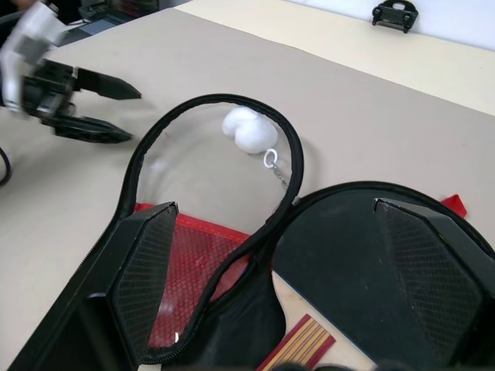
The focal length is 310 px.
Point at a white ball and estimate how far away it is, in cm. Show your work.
Location: (253, 133)
Edge pixels: (230, 111), (269, 148)
Span in pixels = √((269 - 230)² + (148 - 111)²) = 54 px
Actual span ≈ 5.9 cm
Depth = focal length × actual span / span in pixels = 310 × 5.9 / 54 = 33.9 cm
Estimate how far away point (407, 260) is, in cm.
8.5
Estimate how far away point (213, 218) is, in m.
0.297
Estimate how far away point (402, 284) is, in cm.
8.7
